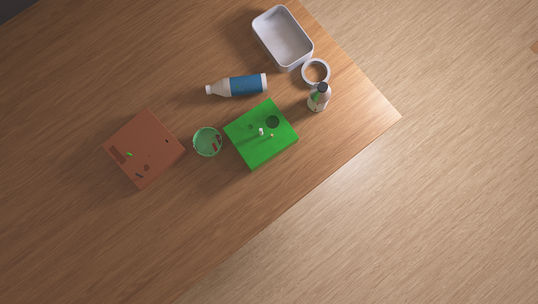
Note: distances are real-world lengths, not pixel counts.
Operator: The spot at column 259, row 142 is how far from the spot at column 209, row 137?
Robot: 177 mm
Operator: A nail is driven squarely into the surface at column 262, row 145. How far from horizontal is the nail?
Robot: 90 deg
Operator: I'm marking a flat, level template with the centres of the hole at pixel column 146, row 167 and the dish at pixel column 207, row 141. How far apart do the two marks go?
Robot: 202 mm
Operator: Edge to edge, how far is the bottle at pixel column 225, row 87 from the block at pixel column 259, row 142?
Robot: 33 mm
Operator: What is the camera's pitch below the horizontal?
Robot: 79 deg
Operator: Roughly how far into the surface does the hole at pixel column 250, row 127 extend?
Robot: 5 mm
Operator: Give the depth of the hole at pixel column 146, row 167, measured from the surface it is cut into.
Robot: 6 mm
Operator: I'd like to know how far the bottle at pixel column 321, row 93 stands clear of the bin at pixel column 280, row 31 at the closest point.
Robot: 109 mm
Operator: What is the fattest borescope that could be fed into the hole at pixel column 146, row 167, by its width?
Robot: 21 mm
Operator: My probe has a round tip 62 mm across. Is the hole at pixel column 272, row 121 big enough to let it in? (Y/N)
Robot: N
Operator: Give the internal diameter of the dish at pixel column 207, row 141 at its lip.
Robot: 88 mm
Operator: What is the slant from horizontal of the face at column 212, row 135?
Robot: 0 deg
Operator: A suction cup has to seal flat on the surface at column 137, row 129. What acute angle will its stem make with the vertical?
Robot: 0 deg
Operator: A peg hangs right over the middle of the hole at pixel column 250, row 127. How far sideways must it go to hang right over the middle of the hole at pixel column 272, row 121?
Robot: 70 mm
